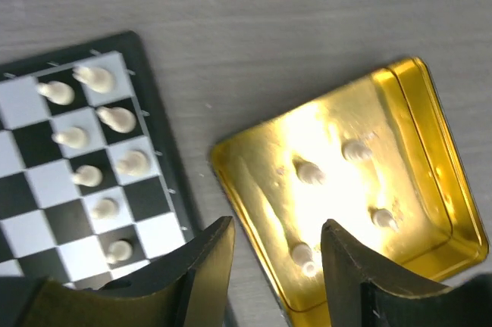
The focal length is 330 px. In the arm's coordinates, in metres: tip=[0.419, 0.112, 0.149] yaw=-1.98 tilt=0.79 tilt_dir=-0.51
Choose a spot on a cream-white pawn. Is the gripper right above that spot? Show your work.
Cream-white pawn: pixel (119, 119)
Where the gripper would land: (263, 192)
Offset right in the image ≈ -0.104 m
Offset up in the image ≈ 0.059 m
Image right, in the arm's axes = (cos(yaw), sin(yaw)) = (cos(-1.98), sin(-1.98)) = (-0.398, -0.917)
Image up, in the arm's axes = (-sin(yaw), cos(yaw)) = (0.917, -0.398)
Move = offset right × image right + offset up × image up = -0.104 × (-0.398, -0.917) + 0.059 × (0.917, -0.398) = (0.095, 0.072) m
New position = tip + move = (0.419, 0.112) + (0.095, 0.072) = (0.514, 0.184) m
Length of the move = √(0.095² + 0.072²) = 0.119 m
Lined up (within 0.02 m)? 0.119 ≥ 0.02, so no
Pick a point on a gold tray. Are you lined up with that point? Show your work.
Gold tray: pixel (380, 111)
Where the gripper would land: (263, 192)
Offset right in the image ≈ 0.102 m
Offset up in the image ≈ 0.069 m
Image right, in the arm's axes = (cos(yaw), sin(yaw)) = (cos(-1.98), sin(-1.98)) = (-0.398, -0.917)
Image up, in the arm's axes = (-sin(yaw), cos(yaw)) = (0.917, -0.398)
Move = offset right × image right + offset up × image up = 0.102 × (-0.398, -0.917) + 0.069 × (0.917, -0.398) = (0.023, -0.121) m
New position = tip + move = (0.419, 0.112) + (0.023, -0.121) = (0.442, -0.009) m
Length of the move = √(0.023² + (-0.121)²) = 0.123 m
Lined up (within 0.02 m)? 0.123 ≥ 0.02, so no
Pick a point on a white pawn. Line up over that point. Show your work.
White pawn: pixel (54, 90)
Where the gripper would land: (263, 192)
Offset right in the image ≈ -0.150 m
Offset up in the image ≈ 0.080 m
Image right, in the arm's axes = (cos(yaw), sin(yaw)) = (cos(-1.98), sin(-1.98)) = (-0.398, -0.917)
Image up, in the arm's axes = (-sin(yaw), cos(yaw)) = (0.917, -0.398)
Move = offset right × image right + offset up × image up = -0.150 × (-0.398, -0.917) + 0.080 × (0.917, -0.398) = (0.133, 0.106) m
New position = tip + move = (0.419, 0.112) + (0.133, 0.106) = (0.552, 0.218) m
Length of the move = √(0.133² + 0.106²) = 0.170 m
Already lined up (within 0.02 m)? 0.170 ≥ 0.02, so no
